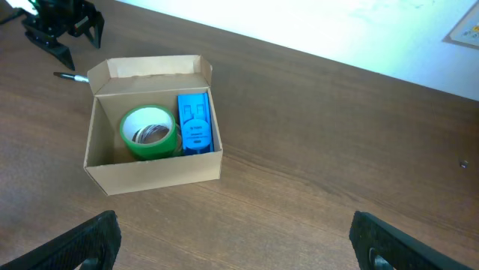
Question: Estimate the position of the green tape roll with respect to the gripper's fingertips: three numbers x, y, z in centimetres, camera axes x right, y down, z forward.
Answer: -16.4, -6.3, 35.5

